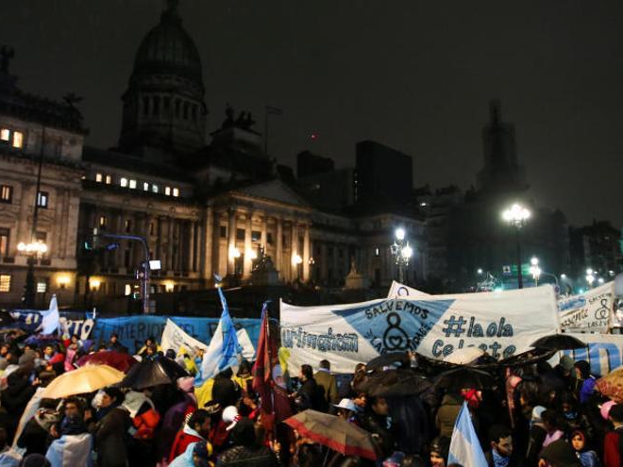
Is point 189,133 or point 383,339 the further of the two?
point 189,133

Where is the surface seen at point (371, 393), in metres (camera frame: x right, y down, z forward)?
(0.88, 2.35, 7.32)

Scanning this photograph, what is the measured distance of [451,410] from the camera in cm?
736

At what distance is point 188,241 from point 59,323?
4239 centimetres

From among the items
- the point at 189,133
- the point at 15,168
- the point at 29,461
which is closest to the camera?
the point at 29,461

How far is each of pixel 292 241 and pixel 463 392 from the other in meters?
62.7

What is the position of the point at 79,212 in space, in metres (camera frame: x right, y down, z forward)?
(-24.72, -2.21, 52.99)

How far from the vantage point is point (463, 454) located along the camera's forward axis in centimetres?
553

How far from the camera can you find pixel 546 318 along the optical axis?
32.1 feet

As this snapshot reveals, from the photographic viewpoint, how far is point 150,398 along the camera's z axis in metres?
8.16

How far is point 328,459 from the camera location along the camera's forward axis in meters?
5.70

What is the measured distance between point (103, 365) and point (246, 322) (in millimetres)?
9824

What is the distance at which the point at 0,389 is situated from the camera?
9.17m

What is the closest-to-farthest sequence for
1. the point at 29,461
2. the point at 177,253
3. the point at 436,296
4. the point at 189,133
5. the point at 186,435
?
the point at 29,461 → the point at 186,435 → the point at 436,296 → the point at 177,253 → the point at 189,133

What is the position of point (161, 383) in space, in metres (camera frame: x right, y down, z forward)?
(-2.34, 2.35, 7.80)

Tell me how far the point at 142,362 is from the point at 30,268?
30367 mm

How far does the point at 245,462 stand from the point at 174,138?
239 feet

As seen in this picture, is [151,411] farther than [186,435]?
Yes

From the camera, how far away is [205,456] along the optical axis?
5.45 metres

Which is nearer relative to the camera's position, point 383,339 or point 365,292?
point 383,339

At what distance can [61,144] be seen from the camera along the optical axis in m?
49.3

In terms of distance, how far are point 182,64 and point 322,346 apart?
73.5m

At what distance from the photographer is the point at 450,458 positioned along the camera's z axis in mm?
5572
